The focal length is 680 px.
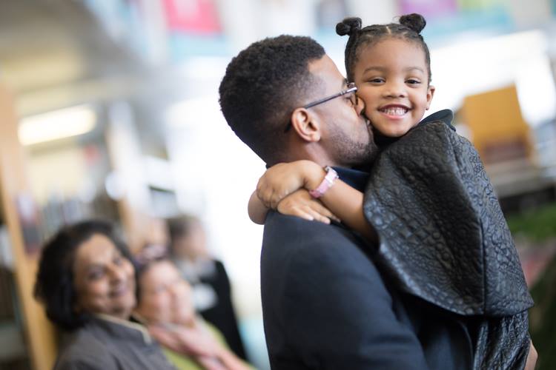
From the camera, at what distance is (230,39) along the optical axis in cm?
840

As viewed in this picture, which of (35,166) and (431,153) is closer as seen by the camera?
(431,153)

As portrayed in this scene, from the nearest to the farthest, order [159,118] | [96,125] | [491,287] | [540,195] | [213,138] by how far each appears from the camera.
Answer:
[491,287]
[540,195]
[96,125]
[159,118]
[213,138]

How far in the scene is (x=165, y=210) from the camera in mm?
11484

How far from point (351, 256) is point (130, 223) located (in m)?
6.62

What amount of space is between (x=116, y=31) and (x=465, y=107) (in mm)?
3294

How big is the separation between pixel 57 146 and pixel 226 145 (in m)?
4.63

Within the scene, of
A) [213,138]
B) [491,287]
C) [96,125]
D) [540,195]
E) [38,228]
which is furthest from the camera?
[213,138]

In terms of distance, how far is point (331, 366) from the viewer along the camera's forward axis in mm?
1070

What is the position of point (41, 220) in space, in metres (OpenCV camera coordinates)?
(-1.99, 0.30, 5.71)

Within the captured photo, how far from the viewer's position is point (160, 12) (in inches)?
284

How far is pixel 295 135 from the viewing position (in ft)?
4.26

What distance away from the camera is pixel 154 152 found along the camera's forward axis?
1273 cm

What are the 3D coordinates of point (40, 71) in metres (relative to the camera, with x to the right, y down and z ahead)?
(-2.42, -1.16, 6.91)

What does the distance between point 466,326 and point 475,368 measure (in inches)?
2.9

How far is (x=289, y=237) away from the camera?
1.18 metres

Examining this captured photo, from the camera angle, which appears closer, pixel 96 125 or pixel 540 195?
pixel 540 195

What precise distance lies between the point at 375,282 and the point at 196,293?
328 centimetres

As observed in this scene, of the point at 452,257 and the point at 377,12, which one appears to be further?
the point at 377,12

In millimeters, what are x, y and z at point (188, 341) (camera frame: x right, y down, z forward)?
(-388, 681, 2941)

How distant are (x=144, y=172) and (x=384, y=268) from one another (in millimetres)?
9939

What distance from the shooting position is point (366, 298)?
1069 mm

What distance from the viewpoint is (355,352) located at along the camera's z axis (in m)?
1.04
